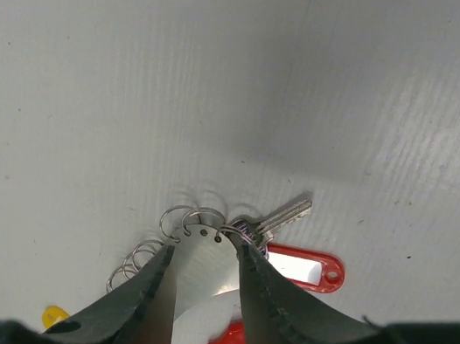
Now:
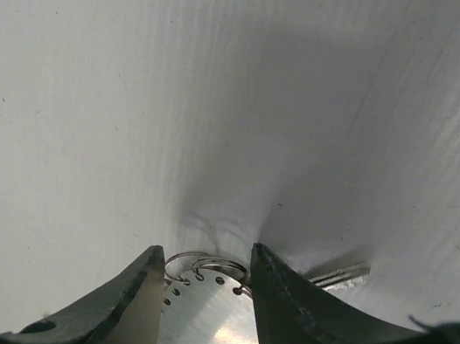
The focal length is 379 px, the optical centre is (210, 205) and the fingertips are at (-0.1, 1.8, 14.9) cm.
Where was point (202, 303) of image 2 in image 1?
[191, 256]
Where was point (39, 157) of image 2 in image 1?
[49, 154]
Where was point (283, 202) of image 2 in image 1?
[245, 160]
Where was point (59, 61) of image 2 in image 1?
[69, 74]
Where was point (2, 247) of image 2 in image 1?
[9, 244]
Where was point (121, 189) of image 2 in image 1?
[120, 170]
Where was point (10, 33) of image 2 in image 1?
[29, 57]
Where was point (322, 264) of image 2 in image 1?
[278, 206]
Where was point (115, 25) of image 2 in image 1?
[114, 44]
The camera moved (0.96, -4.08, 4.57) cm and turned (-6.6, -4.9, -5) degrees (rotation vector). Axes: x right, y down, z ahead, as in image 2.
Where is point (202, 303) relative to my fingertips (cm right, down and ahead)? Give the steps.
In image 1: (191, 256)
Lens distortion: small
With the camera's turn undone = (191, 256) rotated by (6.6, 4.9, 5) degrees = (221, 212)
Shift in y = 212 − 303 = -91 px
Pixels from centre = 212 − 205 = 7 px
Depth = (focal length × move down − pixels from centre × move ahead) / shift = (379 × (-4.08) − 7 × 4.57) / (-91) = (-1546.32 − 31.99) / (-91) = -1578.31 / (-91) = 17.3 cm
Right of the camera = (x − centre x) × depth / focal length = (202 − 210) × 17.3 / 379 = -0.4 cm
Down from the camera = (y − centre y) × depth / focal length = (303 − 205) × 17.3 / 379 = 4.5 cm
Offset = (right, down, depth) − fingertips = (-0.4, 4.5, 17.3) − (-0.1, 1.8, 14.9) = (-0.3, 2.7, 2.4) cm
Would closing now pinch that exact spot? no
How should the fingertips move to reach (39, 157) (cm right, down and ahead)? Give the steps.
In image 1: (49, 154)
Lens distortion: small
With the camera's turn undone = (49, 154) rotated by (6.6, 4.9, 5) degrees = (89, 99)
Shift in y = 99 − 157 = -58 px
Pixels from centre = 99 − 205 = -106 px
Depth = (focal length × move down − pixels from centre × move ahead) / shift = (379 × (-4.08) − (-106) × 4.57) / (-58) = (-1546.32 − (-484.42)) / (-58) = -1061.9 / (-58) = 18.3 cm
Right of the camera = (x − centre x) × depth / focal length = (39 − 210) × 18.3 / 379 = -8.3 cm
Down from the camera = (y − centre y) × depth / focal length = (157 − 205) × 18.3 / 379 = -2.3 cm
Offset = (right, down, depth) − fingertips = (-8.3, -2.3, 18.3) − (-0.1, 1.8, 14.9) = (-8.2, -4.1, 3.4) cm
Would closing now pinch that exact spot? no
